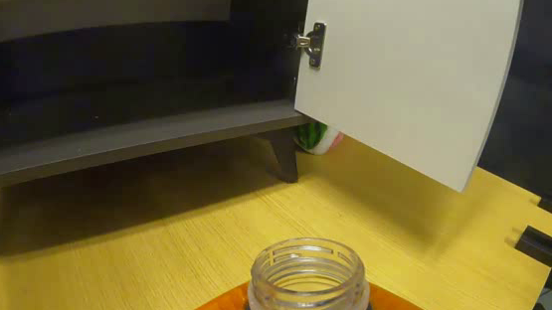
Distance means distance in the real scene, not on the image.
spatial distance the spot at pixel <486, 239> to the spot at pixel <174, 3>: 63.1 centimetres
the spot at pixel <371, 268> to the spot at pixel <486, 38> dist: 27.3 centimetres
est. distance the spot at pixel <460, 264> to the spot at pixel <340, 196>: 19.2 centimetres
the spot at pixel <371, 268> depth estimate: 30.6 centimetres
deeper object, the spot at pixel <486, 38> vs the spot at pixel <340, 196>: the spot at pixel <340, 196>
